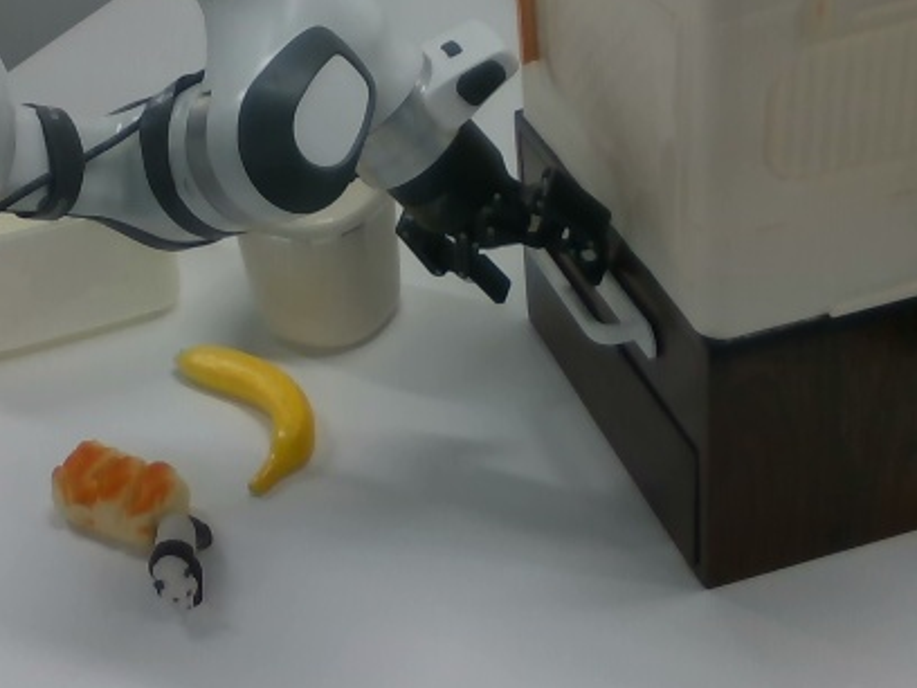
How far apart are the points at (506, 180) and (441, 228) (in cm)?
5.4
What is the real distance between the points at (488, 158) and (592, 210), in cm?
7.9
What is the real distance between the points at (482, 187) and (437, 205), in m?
0.03
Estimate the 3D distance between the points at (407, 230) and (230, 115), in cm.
24.8
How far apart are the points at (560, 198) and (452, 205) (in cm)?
7.1
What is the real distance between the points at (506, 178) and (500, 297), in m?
0.14
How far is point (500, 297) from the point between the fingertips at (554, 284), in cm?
4.5
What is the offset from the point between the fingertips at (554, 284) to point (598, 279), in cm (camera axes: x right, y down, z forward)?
2.4, -0.4, -4.4
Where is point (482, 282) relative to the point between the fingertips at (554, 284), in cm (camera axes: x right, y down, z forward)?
-5.1, -0.2, 1.2
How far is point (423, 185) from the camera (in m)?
0.89
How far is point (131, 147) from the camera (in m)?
0.83
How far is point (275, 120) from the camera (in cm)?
76.0
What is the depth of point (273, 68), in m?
0.78
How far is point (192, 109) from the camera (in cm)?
79.4
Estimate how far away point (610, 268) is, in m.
0.95
